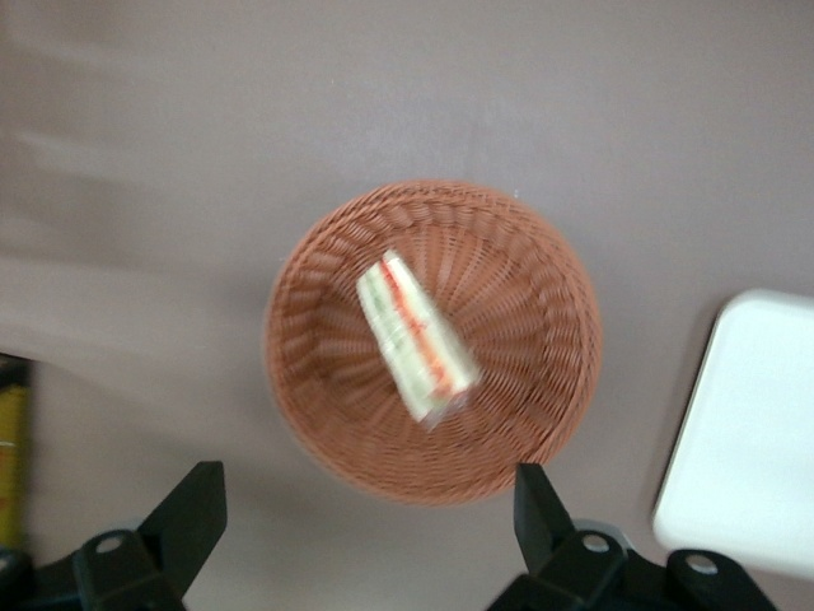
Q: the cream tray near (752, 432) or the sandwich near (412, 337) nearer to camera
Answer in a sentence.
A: Of the two, the cream tray near (752, 432) and the sandwich near (412, 337), the one nearest the camera is the sandwich.
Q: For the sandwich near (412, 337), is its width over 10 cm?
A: nope
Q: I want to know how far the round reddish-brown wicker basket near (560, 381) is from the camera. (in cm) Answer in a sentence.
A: The z-distance from the camera to the round reddish-brown wicker basket near (560, 381) is 44.7 cm.
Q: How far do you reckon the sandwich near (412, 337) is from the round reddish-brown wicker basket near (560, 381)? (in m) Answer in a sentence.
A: The actual distance between the sandwich near (412, 337) and the round reddish-brown wicker basket near (560, 381) is close to 0.154 m.
